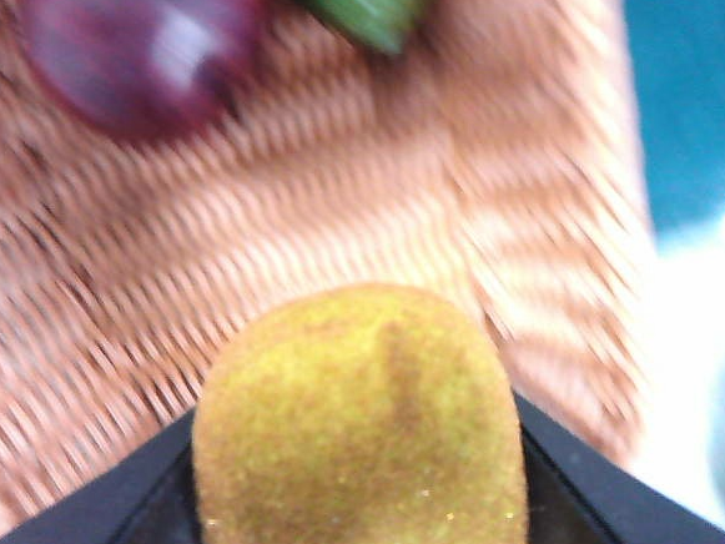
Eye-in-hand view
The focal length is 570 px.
farther from camera: the green fruit at <355, 1> or the golden fruit at <362, 426>?
A: the golden fruit
B: the green fruit
=> B: the green fruit
From the camera, how far is the dark purple fruit at <141, 44>?
A: 2 inches
B: 5 inches
C: 1 inch
=> B: 5 inches
Looking at this photo, what's the depth of the spot at pixel <290, 237>?
A: 8 inches
B: 15 inches
C: 4 inches
=> A: 8 inches
Range to the spot at pixel <422, 190>?
A: 8 inches
B: 5 inches
C: 12 inches
=> A: 8 inches
So how far away from us is the spot at pixel <265, 277> in this picture?
A: 5 inches
B: 8 inches
C: 13 inches
D: 3 inches
=> B: 8 inches
Which is the closer of the two, the spot at pixel <578, 340> or the spot at pixel <41, 74>?
A: the spot at pixel <41, 74>
B: the spot at pixel <578, 340>
=> A: the spot at pixel <41, 74>
